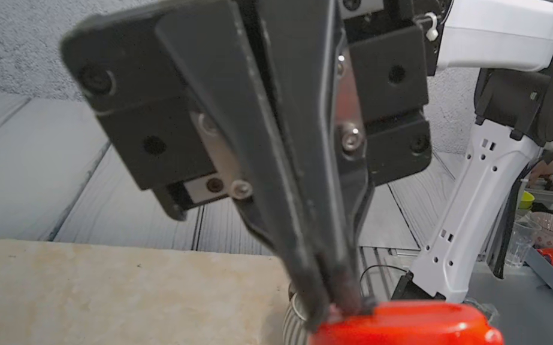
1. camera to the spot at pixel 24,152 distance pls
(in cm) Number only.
72.7
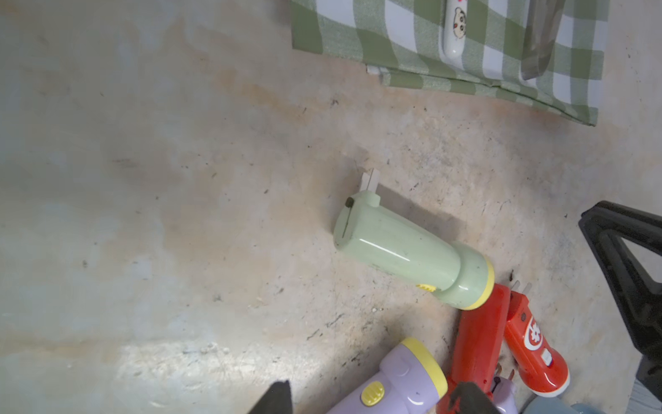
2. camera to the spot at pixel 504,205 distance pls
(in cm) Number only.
25.2
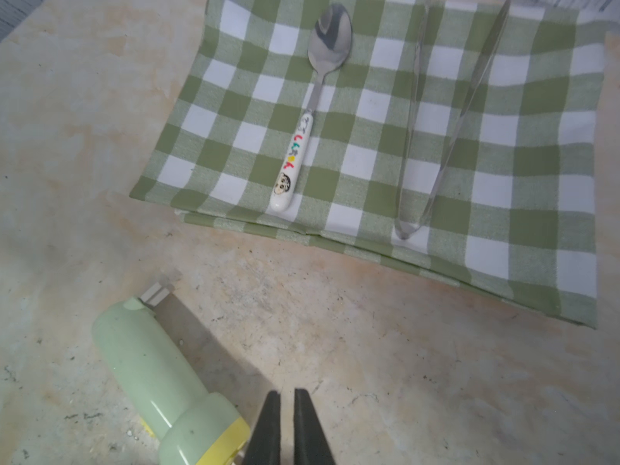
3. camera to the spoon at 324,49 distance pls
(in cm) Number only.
22.5
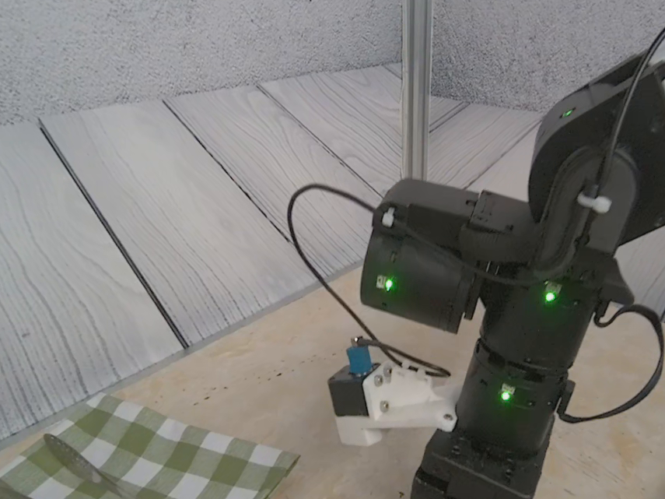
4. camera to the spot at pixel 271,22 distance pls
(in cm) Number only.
66.8
